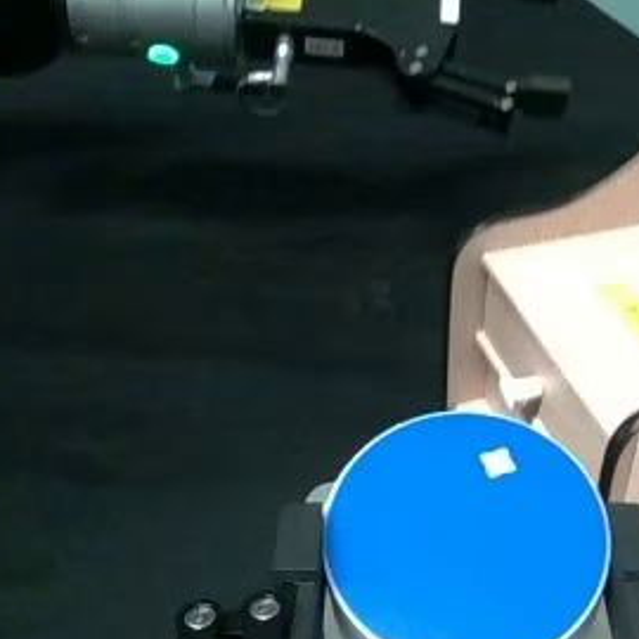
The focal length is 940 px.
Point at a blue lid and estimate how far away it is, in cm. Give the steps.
Position in the image: (467, 543)
Edges: (325, 540), (609, 540)
Size in the image = 609 − 325 = 284 px
Actual size ≈ 4.4 cm
Distance from the camera = focal length × actual size / size in the image = 940 × 4.4 / 284 = 14.6 cm
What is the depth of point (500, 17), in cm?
81.0
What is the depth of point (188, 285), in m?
0.476
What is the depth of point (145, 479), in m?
0.368
